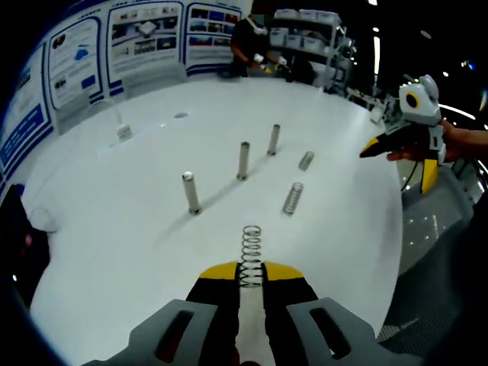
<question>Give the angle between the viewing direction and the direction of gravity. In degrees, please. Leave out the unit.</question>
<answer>46</answer>
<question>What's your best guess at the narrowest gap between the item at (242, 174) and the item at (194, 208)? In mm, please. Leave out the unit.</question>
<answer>74</answer>
